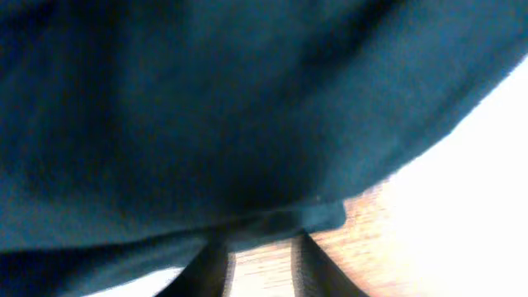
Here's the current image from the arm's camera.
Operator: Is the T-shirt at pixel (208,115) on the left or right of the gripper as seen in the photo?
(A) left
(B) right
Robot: (A)
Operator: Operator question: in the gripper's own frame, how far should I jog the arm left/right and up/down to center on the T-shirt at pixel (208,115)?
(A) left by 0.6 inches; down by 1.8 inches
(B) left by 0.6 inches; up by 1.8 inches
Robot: (B)
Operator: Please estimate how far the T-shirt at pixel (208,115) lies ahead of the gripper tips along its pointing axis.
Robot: 0.2 inches
